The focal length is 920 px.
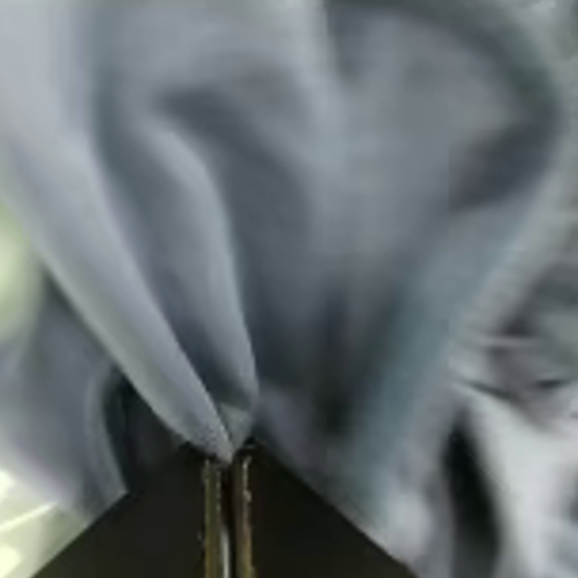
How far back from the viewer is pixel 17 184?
6.46 inches

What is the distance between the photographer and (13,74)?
0.156 m

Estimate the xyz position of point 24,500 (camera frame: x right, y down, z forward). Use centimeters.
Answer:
(-6.0, 4.8, 20.2)

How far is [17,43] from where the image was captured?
15.5 cm

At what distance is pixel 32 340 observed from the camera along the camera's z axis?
185 millimetres

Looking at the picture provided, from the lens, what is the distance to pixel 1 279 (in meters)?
0.176

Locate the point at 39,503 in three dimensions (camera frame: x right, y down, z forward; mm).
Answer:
(-57, 49, 205)

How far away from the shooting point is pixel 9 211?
0.169 metres

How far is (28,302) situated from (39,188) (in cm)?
2.8

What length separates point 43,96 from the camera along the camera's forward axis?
0.525 ft

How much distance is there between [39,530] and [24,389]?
0.042 meters

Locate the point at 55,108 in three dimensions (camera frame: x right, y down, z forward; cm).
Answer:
(-4.2, -3.2, 16.2)

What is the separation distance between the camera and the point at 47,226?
6.62 inches

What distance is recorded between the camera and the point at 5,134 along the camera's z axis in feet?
0.523
